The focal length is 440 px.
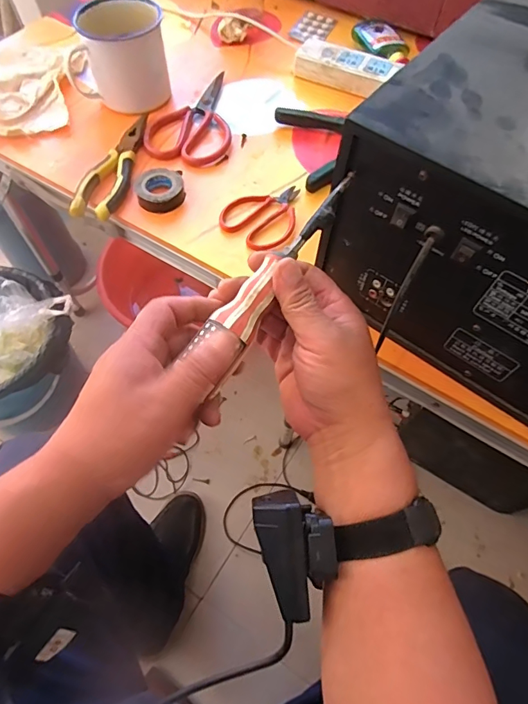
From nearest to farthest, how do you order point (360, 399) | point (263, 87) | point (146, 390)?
1. point (146, 390)
2. point (360, 399)
3. point (263, 87)

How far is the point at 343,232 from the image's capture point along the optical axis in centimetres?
37.9

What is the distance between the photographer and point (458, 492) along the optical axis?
0.91 meters

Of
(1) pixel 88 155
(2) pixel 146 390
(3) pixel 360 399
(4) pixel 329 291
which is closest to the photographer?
(2) pixel 146 390

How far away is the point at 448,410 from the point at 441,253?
6.73 inches

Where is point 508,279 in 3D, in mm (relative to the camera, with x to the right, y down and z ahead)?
(169, -50, 305)

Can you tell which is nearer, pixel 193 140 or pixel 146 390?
pixel 146 390

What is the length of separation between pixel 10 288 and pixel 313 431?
0.77 m

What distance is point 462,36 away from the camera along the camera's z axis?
34.0cm

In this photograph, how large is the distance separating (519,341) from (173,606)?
2.134 feet

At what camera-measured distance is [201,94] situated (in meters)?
0.60

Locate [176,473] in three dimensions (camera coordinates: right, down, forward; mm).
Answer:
(-178, 247, 902)

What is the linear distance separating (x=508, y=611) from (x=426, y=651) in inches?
9.68

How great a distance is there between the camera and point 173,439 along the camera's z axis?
257mm

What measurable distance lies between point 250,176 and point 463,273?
310 mm

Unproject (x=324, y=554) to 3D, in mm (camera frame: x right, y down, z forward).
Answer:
(35, 118, 258)

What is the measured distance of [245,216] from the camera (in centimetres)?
50.0

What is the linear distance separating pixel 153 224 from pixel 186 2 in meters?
0.47

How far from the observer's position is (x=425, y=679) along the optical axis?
0.750 feet

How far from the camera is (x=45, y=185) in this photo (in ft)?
1.78

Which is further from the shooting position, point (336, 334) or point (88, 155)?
point (88, 155)

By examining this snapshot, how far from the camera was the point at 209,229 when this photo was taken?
1.623ft
